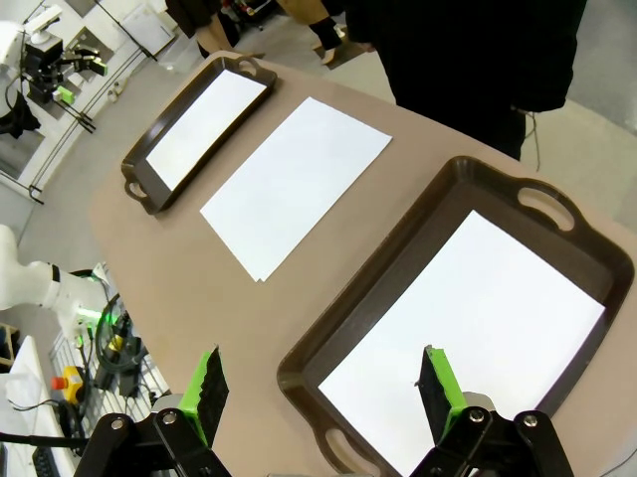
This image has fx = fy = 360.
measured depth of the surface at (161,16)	127.1 in
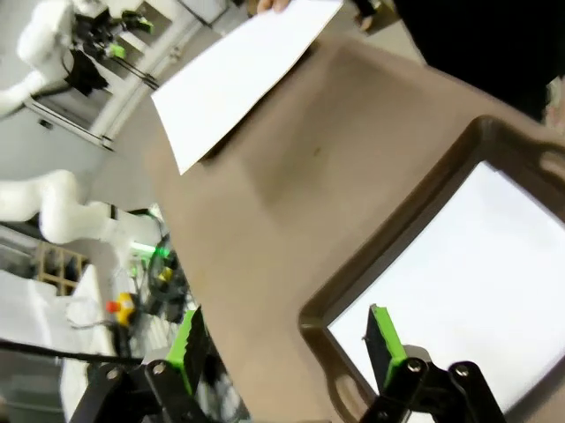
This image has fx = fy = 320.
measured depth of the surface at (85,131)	155.6 in
